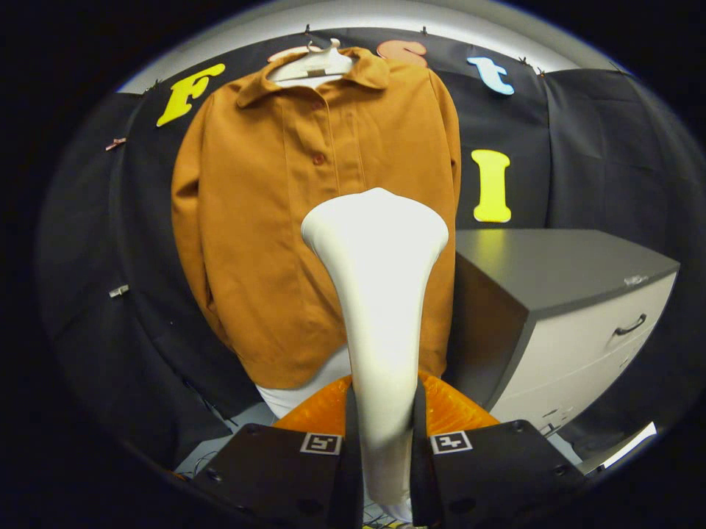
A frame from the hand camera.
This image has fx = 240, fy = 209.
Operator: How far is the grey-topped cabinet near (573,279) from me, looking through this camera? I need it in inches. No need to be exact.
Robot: 8
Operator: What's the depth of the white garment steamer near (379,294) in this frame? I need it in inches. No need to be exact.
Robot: 5
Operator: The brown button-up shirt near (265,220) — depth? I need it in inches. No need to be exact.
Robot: 12
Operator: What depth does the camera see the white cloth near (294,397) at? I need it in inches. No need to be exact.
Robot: 14
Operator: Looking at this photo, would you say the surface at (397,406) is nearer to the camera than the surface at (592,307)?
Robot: Yes.
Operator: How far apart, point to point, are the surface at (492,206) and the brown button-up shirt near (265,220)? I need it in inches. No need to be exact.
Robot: 31
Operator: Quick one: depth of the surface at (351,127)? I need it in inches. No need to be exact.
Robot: 11
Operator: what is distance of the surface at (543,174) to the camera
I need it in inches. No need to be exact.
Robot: 28
